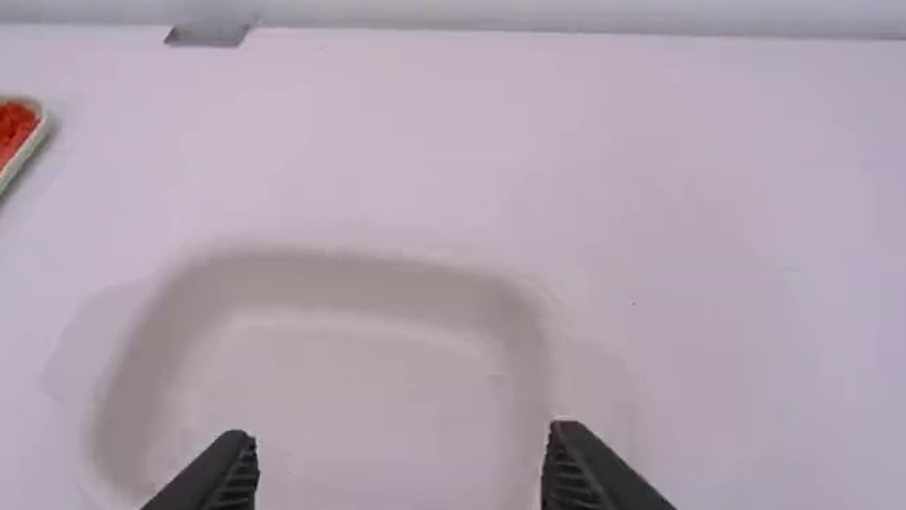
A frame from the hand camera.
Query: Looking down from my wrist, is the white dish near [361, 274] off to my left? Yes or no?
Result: yes
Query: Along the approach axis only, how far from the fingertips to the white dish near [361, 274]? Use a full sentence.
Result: Only counting the approach direction, the white dish near [361, 274] is forward of the fingertip plane by 211 millimetres.
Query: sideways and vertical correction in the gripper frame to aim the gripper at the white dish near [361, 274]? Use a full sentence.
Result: The alignment correction needed for the white dish near [361, 274] in the end effector's frame is 20 millimetres left and 93 millimetres down.
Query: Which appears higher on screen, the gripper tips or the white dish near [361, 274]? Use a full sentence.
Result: In the camera image, the white dish near [361, 274] appears higher than the gripper tips.
